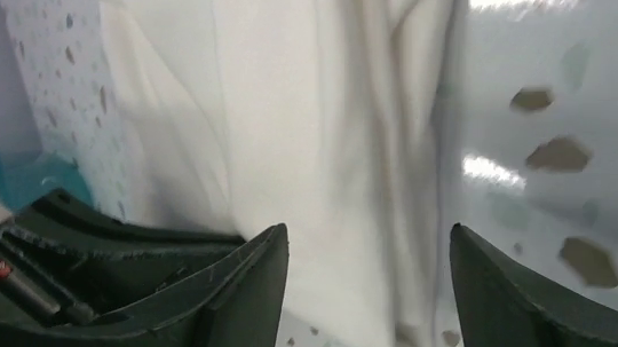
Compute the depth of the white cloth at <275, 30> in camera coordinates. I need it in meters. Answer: I'd say 0.186 meters.
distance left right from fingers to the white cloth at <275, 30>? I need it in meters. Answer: Close to 0.039 meters left.
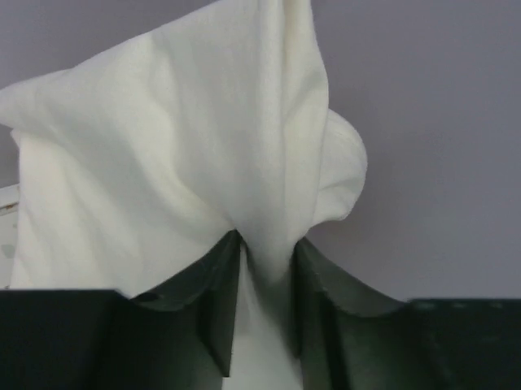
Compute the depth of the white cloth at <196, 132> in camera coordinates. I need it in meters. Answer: I'd say 0.153 meters.
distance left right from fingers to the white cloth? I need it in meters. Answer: Close to 0.032 meters left.
